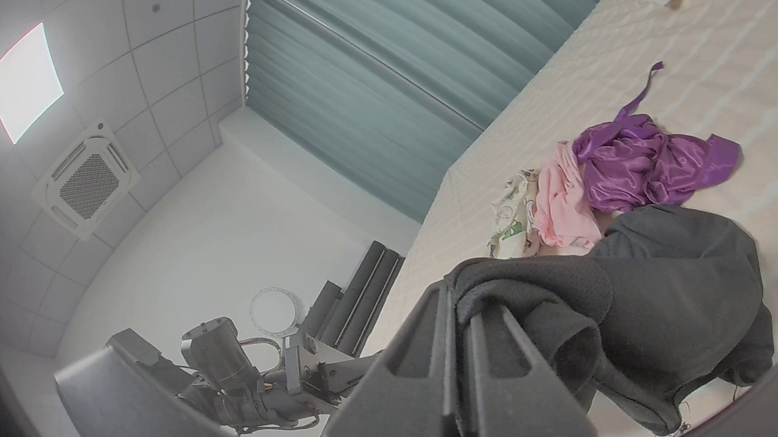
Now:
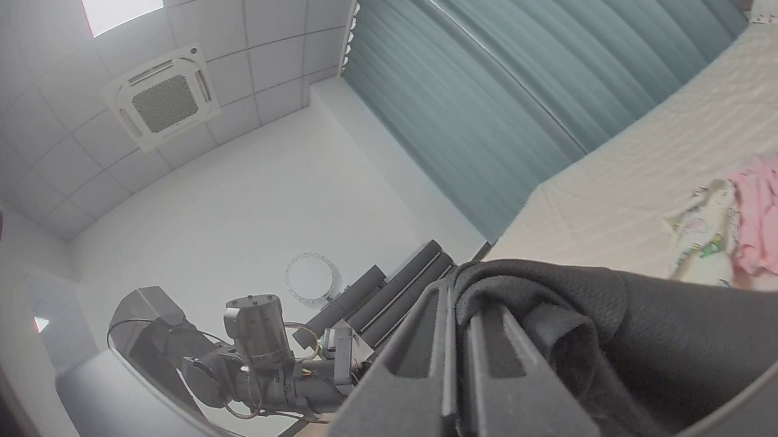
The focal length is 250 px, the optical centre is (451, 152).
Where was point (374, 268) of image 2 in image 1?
[328, 283]
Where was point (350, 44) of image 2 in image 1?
[247, 72]
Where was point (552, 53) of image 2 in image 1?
[433, 48]
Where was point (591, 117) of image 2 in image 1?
[483, 100]
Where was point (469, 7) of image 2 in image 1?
[349, 18]
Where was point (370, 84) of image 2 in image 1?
[276, 108]
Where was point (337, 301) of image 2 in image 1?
[304, 325]
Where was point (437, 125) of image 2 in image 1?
[348, 133]
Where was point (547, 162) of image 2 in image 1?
[453, 146]
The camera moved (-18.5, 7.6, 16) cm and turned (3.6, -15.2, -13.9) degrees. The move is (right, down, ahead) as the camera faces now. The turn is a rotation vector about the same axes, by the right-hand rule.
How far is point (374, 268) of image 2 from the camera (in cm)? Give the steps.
In image 1: (328, 283)
Lens distortion: too large to triangulate
Depth by eye: about 216.0 cm
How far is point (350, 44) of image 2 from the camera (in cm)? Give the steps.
In image 1: (247, 72)
Lens distortion: too large to triangulate
Depth by eye: about 276.4 cm
